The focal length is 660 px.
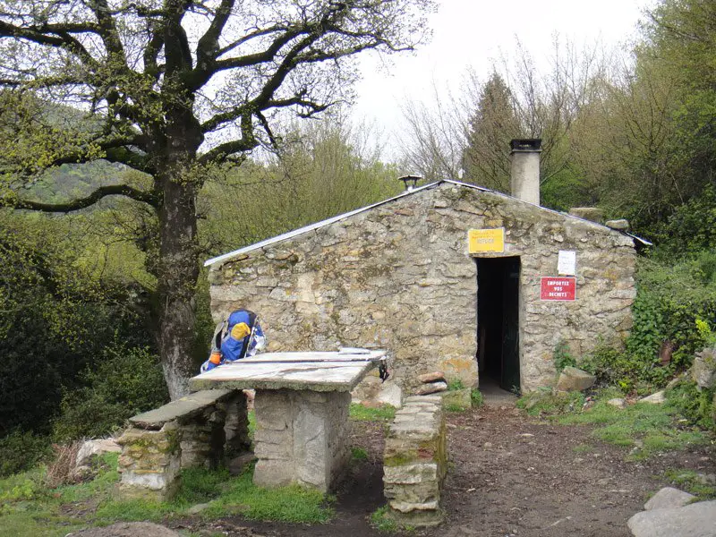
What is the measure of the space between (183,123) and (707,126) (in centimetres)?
983

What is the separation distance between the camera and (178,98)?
11562mm

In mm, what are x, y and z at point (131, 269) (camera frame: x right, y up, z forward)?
(-5808, -34, 16984)

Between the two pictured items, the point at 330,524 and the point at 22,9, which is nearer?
the point at 330,524

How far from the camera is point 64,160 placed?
11.4 metres

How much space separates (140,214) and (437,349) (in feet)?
26.7

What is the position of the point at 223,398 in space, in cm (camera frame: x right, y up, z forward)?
(-143, -138, 703)

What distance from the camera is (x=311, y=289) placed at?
9.90 metres

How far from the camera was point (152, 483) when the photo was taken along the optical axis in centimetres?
560

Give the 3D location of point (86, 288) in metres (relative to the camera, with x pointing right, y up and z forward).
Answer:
(-4.92, -0.36, 12.02)

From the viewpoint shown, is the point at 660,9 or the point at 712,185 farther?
the point at 660,9

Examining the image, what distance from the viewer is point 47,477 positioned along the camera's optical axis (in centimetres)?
674

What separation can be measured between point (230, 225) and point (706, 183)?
1042cm

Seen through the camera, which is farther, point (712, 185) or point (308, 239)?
point (712, 185)

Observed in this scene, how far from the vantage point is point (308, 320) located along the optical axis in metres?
9.90

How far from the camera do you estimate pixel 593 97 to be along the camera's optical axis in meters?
18.2

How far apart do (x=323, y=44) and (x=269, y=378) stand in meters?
8.89

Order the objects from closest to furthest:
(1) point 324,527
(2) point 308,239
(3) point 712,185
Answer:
1. (1) point 324,527
2. (2) point 308,239
3. (3) point 712,185

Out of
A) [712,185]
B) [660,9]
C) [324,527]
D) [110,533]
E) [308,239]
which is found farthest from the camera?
[660,9]

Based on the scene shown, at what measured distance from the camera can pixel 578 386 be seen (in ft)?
32.0

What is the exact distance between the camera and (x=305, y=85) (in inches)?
523

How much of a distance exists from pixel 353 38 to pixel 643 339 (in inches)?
299

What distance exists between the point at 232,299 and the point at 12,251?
4.31 m
